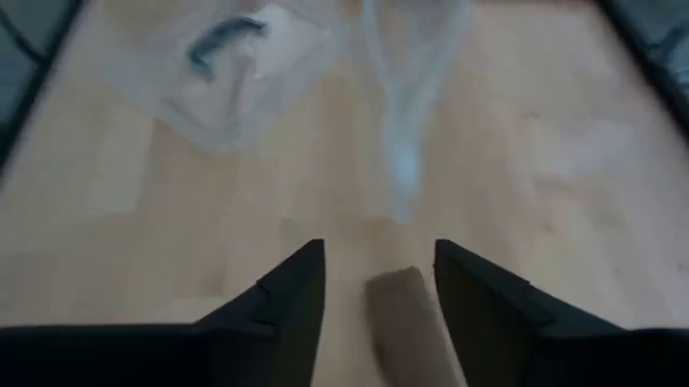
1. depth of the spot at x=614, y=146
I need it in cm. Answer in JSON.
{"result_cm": 39.5}
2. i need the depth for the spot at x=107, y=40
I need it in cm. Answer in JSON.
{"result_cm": 39.9}
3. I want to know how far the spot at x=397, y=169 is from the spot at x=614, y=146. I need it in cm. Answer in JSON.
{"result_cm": 26.0}
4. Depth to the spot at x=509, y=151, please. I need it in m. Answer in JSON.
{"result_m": 0.377}
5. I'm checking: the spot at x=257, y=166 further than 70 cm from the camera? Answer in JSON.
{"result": false}
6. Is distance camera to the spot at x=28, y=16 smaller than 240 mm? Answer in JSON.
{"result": false}
